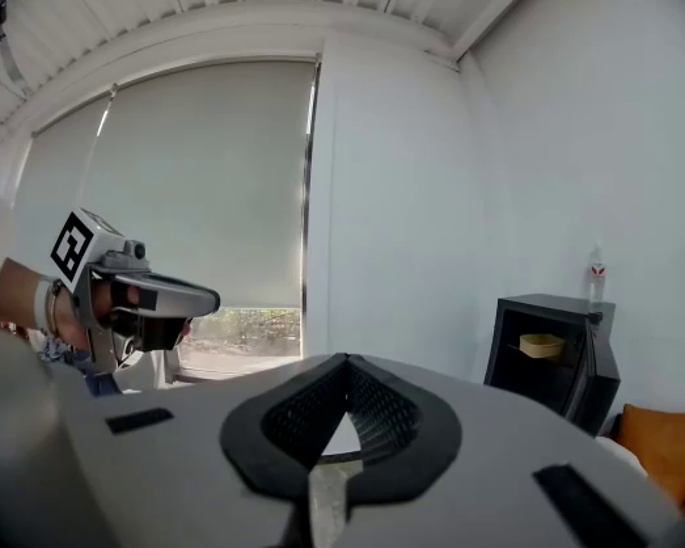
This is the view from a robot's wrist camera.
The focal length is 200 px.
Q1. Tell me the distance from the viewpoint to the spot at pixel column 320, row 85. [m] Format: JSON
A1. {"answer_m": 0.789}

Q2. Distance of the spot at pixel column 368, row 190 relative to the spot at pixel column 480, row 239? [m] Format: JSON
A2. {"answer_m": 0.719}

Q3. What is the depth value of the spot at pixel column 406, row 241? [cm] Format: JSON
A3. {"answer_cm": 92.2}

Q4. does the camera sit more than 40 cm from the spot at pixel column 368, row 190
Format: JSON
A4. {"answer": true}

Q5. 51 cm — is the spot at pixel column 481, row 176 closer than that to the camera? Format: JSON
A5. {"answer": false}

